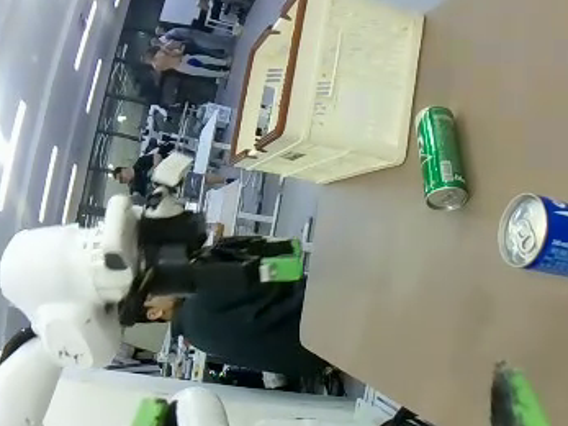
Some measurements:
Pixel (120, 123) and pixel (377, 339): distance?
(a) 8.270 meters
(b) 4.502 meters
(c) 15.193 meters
b

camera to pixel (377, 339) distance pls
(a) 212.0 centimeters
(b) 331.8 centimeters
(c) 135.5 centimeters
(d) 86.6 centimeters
d

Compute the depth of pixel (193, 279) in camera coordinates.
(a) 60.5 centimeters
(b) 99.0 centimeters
a

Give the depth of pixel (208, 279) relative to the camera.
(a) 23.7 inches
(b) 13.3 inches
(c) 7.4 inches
a

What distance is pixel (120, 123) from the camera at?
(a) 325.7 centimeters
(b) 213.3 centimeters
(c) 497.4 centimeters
c

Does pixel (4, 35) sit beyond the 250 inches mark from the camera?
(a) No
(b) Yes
a

